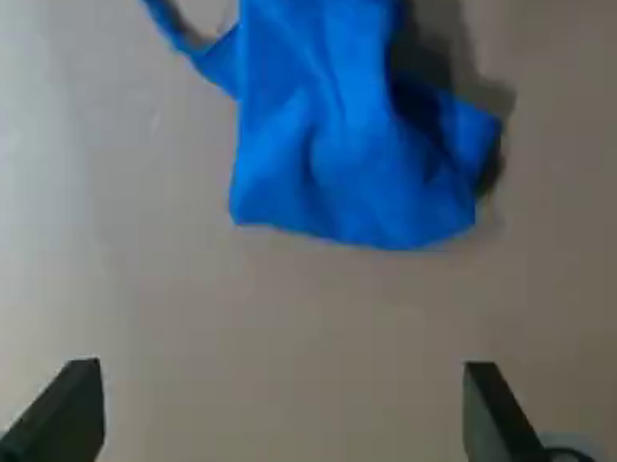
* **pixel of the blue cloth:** <344, 123>
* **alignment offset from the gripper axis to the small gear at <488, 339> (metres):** not found
